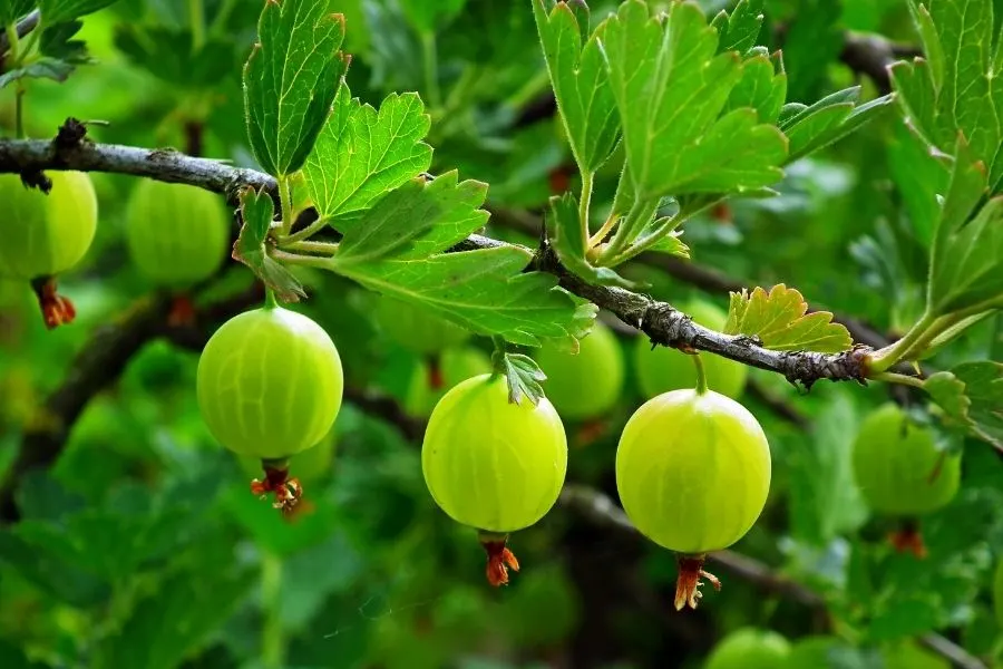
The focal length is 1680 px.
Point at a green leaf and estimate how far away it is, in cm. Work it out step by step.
Pixel: (483, 292)
Edges: (336, 265), (592, 317)
Apparent size = √((592 - 336)² + (317 - 265)²) = 261 px
True size ≈ 3.4 cm
Distance from the camera = focal length · true size / apparent size = 1680 · 3.4 / 261 = 21.9 cm
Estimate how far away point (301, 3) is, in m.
0.218
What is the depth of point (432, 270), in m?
0.215
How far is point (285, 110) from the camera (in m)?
0.219
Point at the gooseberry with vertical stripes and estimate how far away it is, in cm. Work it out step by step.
Pixel: (270, 384)
Edges: (256, 457), (283, 308)
Apparent size = √((283 - 256)² + (457 - 308)²) = 151 px
True size ≈ 2.0 cm
Distance from the camera = focal length · true size / apparent size = 1680 · 2.0 / 151 = 22.3 cm
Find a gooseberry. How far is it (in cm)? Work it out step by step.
Pixel: (692, 477)
Edges: (692, 390), (692, 607)
Apparent size = 607 - 390 = 217 px
True size ≈ 2.8 cm
Distance from the camera = focal length · true size / apparent size = 1680 · 2.8 / 217 = 21.7 cm
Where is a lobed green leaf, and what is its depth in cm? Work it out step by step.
Pixel: (366, 153)
Edges: (313, 202), (420, 102)
Apparent size = √((420 - 313)² + (202 - 102)²) = 146 px
True size ≈ 2.0 cm
Distance from the camera = focal length · true size / apparent size = 1680 · 2.0 / 146 = 23.0 cm
